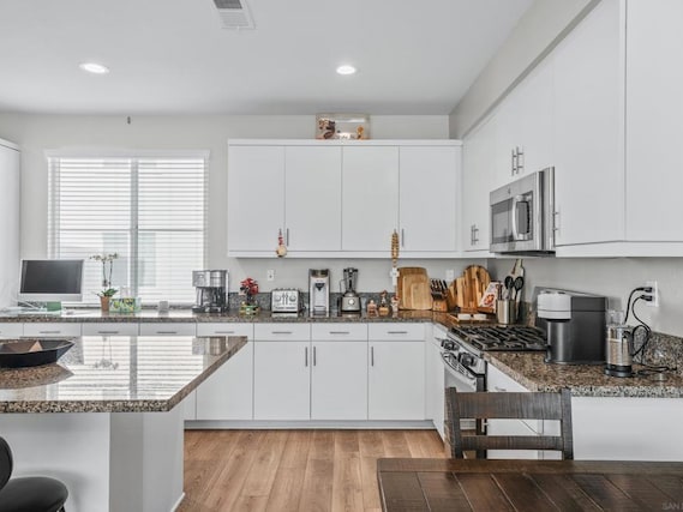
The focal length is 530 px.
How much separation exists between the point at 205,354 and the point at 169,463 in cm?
70

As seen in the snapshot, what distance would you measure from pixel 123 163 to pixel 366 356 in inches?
111

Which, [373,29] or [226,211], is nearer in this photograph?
[373,29]

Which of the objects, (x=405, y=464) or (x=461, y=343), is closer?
(x=405, y=464)

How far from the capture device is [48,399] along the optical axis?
1.55m

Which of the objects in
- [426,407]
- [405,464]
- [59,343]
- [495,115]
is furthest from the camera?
[426,407]

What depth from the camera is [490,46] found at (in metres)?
3.22

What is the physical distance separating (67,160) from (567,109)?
4.31 metres

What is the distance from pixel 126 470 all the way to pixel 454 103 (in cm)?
364

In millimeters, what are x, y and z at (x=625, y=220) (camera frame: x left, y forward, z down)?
(-991, 1824, -126)

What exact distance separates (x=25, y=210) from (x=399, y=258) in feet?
11.2

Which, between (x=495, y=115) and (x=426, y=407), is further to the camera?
(x=426, y=407)

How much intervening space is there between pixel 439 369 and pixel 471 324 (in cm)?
43

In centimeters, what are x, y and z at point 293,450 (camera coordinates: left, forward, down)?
(34, 370, 137)

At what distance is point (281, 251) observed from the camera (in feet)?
14.2

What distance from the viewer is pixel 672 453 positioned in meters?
1.80

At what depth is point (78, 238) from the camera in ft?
15.8

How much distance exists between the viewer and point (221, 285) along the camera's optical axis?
14.6 ft

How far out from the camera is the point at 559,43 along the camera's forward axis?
7.95 feet

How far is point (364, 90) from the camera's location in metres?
4.05

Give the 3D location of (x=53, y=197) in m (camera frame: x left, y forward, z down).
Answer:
(2.62, 4.80, -0.54)

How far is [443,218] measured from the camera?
4409mm

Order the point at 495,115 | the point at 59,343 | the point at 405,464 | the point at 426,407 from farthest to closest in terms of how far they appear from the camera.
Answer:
1. the point at 426,407
2. the point at 495,115
3. the point at 59,343
4. the point at 405,464
